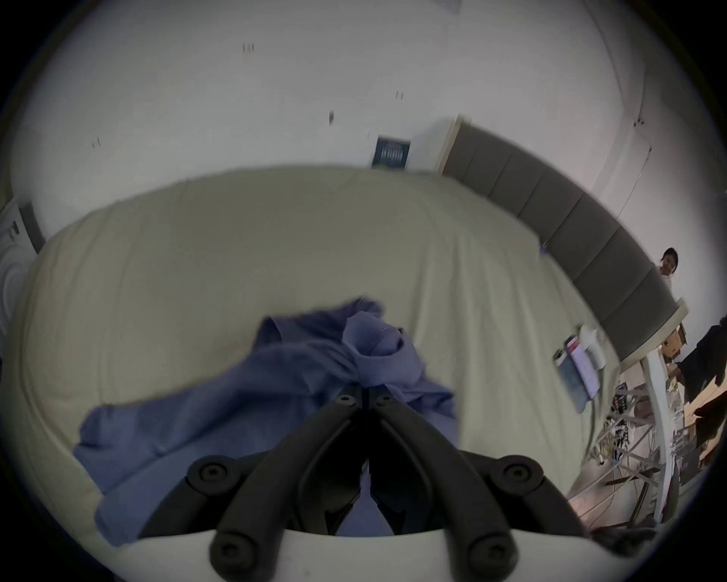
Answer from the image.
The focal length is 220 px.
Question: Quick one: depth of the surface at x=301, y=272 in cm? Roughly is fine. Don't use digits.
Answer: twenty-seven centimetres

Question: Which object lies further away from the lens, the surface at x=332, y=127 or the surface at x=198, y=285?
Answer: the surface at x=332, y=127

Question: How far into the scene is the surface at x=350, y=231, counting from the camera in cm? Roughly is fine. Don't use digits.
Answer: thirty-four centimetres

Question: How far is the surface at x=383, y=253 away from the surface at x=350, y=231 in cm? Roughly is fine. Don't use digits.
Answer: seven centimetres

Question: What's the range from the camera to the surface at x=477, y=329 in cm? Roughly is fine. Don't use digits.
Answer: twenty-seven centimetres

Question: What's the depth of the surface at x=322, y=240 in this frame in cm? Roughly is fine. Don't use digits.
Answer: thirty-two centimetres

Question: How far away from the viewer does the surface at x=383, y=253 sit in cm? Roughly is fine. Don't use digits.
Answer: thirty-two centimetres

